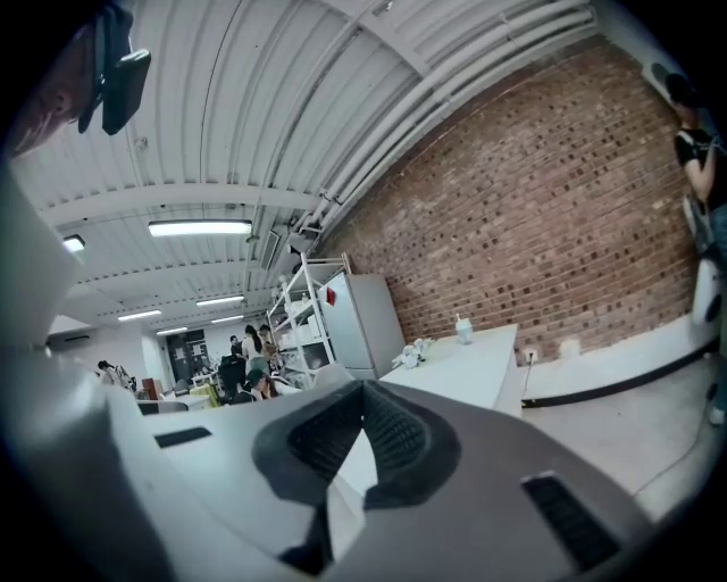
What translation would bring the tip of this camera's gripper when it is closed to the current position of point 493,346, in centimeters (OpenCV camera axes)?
(68.3, 22.5, 65.1)

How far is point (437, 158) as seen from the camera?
1.24m

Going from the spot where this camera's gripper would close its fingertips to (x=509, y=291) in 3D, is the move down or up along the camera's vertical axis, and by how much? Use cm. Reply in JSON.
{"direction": "up", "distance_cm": 6.5}

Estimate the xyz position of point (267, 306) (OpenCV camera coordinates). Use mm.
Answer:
(-3222, 435, 5241)

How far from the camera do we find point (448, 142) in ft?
3.72

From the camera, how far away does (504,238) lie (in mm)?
1002

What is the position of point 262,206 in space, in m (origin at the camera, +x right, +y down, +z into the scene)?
(-1.402, -1.199, 2.017)

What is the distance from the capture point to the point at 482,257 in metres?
1.15

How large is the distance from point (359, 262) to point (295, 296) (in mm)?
1293

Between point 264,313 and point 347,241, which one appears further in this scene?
point 264,313

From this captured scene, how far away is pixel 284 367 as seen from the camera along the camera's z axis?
3505 mm

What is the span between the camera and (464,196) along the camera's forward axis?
3.809 feet

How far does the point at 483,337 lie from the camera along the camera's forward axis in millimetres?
953

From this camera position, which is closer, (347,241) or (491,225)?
(491,225)

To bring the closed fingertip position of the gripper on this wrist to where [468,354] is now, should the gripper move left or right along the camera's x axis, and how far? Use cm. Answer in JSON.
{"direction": "right", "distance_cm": 55.7}

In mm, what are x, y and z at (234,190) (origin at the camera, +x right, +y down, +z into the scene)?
(-1439, -1138, 1460)

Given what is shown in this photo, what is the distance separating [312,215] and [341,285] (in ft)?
4.03

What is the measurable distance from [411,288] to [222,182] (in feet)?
7.72

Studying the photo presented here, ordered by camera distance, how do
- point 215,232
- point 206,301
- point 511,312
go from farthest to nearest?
point 206,301 → point 215,232 → point 511,312

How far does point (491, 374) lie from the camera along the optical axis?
523 mm

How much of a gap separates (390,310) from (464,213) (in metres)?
1.10

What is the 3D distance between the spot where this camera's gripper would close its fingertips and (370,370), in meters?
1.37

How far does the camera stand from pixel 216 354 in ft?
13.27

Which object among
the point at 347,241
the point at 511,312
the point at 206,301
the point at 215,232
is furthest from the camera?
the point at 206,301

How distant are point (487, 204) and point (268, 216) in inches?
105.65

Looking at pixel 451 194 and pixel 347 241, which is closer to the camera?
pixel 451 194

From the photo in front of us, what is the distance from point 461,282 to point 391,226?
0.91 metres
